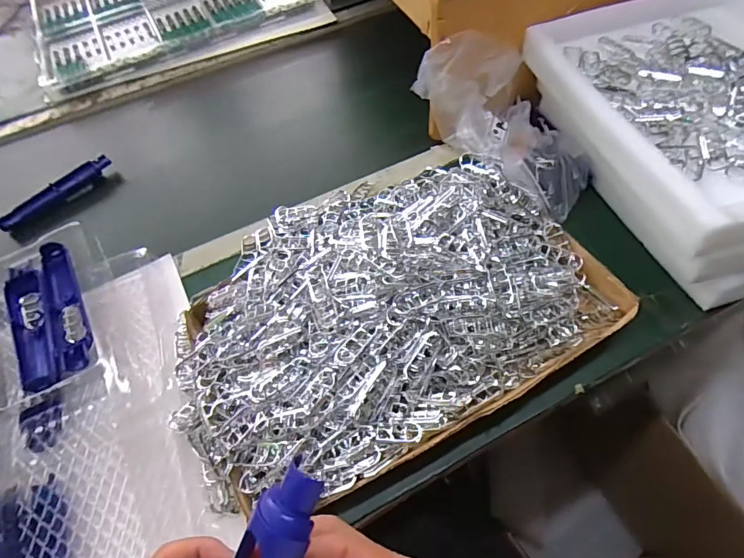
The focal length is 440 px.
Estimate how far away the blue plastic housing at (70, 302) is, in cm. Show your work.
Opposite edges: (53, 242), (79, 371)
Real span ≈ 14.6 cm
Apparent span = √((79 − 53)² + (371 − 242)²) = 132 px
Distance = focal length × real span / apparent span = 440 × 14.6 / 132 = 48.7 cm
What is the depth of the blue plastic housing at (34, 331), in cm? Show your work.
Opposite edges: (19, 269), (40, 392)
Real span ≈ 13.7 cm
Apparent span = √((40 − 19)² + (392 − 269)²) = 125 px
Distance = focal length × real span / apparent span = 440 × 13.7 / 125 = 48.2 cm
